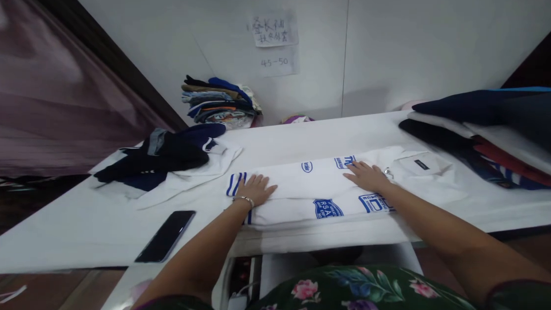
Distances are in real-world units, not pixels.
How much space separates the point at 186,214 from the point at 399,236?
1.957ft

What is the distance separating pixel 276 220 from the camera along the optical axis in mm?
376

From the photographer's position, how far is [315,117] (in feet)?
5.172

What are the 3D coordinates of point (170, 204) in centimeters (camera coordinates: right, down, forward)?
(-35.0, 22.4, 57.6)

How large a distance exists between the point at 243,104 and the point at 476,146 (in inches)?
49.77

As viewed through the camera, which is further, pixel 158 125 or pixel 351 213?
pixel 158 125

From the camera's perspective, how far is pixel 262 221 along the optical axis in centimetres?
38.5

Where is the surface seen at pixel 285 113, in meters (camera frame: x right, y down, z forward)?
(0.114, -0.545, 1.574)

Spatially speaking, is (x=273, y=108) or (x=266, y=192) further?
(x=273, y=108)

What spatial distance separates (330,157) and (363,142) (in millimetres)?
182

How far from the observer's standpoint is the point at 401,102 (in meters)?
1.319

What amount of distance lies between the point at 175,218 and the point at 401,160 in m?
0.774

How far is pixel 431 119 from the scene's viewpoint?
50.2cm

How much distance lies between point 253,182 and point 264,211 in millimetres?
146

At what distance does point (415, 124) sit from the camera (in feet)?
1.990

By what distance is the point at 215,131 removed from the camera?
0.930 m

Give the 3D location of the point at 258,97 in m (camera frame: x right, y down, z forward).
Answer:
(-0.135, -0.670, 1.464)

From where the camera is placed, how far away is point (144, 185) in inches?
25.54

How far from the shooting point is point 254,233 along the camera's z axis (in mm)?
398

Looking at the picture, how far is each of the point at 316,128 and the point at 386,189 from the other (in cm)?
51.5

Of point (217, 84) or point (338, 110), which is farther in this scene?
point (338, 110)

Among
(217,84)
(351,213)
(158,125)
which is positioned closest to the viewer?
(351,213)

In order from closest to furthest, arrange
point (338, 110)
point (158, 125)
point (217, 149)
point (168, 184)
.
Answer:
point (168, 184), point (217, 149), point (338, 110), point (158, 125)
